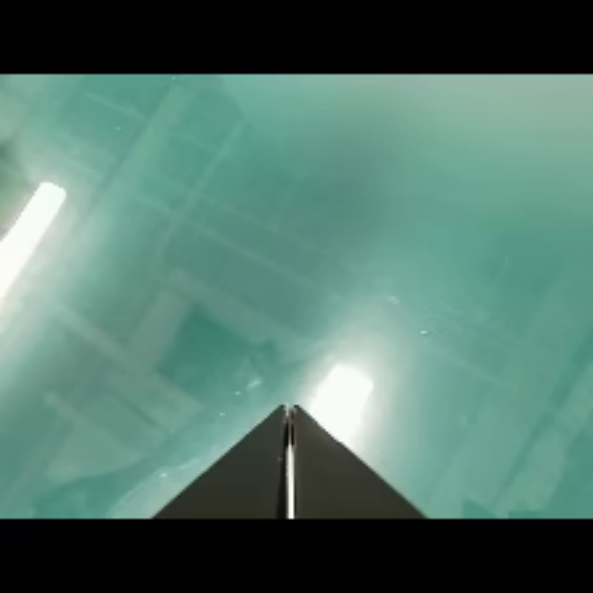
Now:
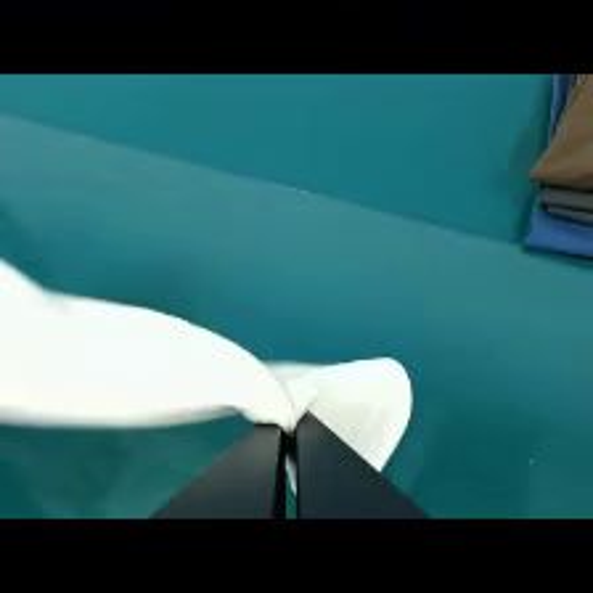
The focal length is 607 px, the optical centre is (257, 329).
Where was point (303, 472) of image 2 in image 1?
on the gripper
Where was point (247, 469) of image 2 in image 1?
on the gripper
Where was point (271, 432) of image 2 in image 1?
on the gripper
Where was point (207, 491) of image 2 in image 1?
on the gripper
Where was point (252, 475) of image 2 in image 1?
on the gripper
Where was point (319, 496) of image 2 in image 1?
on the gripper
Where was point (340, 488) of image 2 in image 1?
on the gripper
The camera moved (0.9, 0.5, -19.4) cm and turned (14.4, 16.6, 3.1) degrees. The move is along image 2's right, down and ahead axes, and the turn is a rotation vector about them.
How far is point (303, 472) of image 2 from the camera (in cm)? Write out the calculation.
Match in image 1: it moves with the camera, so can't triangulate
Estimated depth ~ 12.7 cm
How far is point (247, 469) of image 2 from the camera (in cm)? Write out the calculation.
Match in image 1: it moves with the camera, so can't triangulate
Estimated depth ~ 12.4 cm
